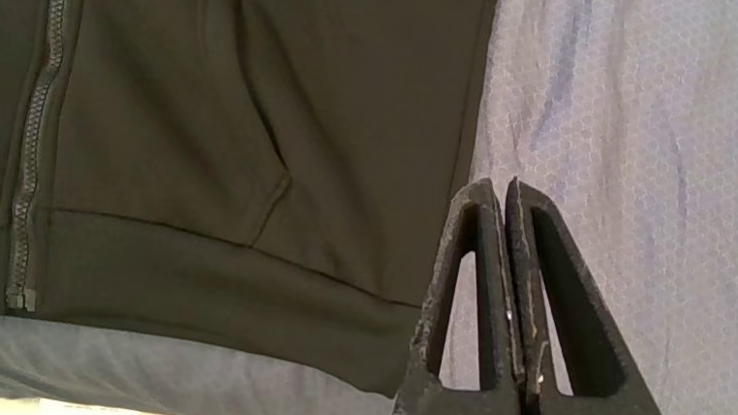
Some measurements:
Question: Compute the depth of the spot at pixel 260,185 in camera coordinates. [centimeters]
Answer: 34.4 centimetres

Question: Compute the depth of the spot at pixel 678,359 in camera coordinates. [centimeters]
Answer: 31.8 centimetres

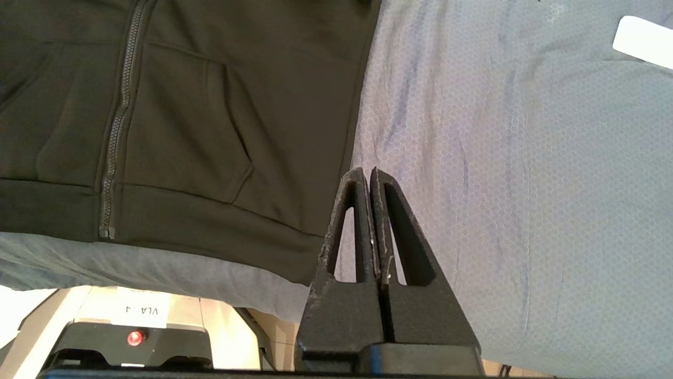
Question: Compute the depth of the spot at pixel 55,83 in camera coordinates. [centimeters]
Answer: 34.4 centimetres

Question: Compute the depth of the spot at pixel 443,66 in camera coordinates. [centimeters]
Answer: 37.9 centimetres

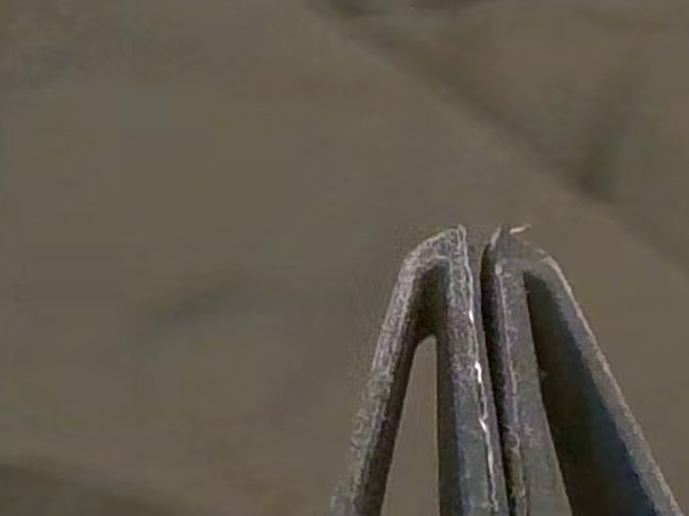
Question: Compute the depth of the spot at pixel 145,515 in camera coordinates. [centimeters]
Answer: 34.8 centimetres

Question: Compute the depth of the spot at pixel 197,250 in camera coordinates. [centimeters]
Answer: 37.4 centimetres

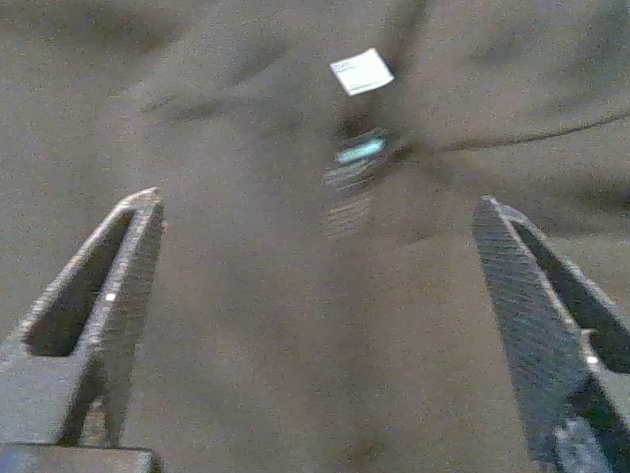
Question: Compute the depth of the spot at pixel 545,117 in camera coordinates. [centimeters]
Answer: 24.5 centimetres

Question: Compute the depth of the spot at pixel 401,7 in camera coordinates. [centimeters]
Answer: 25.1 centimetres

